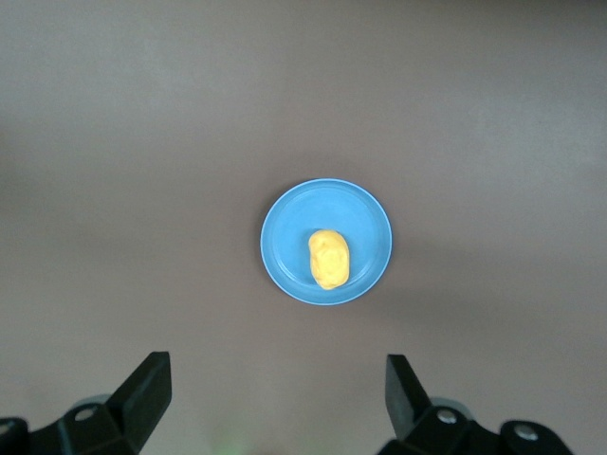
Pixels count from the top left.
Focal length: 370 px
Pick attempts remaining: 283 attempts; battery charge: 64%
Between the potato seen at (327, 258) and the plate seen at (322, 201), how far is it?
Approx. 8.7 cm.
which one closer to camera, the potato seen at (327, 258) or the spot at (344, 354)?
The potato seen at (327, 258).
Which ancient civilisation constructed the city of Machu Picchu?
Machu Picchu was constructed by the Inca civilisation.
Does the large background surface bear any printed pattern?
No, the surface is plain, with only soft variations in light and shade.
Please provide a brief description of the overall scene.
A blue plate holding a yellow, lumpy item rests on a plain greyish surface. Two black gripper fingers are visible at the lower left and lower right, and the rest of the surface is clear.
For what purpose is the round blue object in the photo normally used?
Holding or serving food
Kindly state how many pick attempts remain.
283 attempts
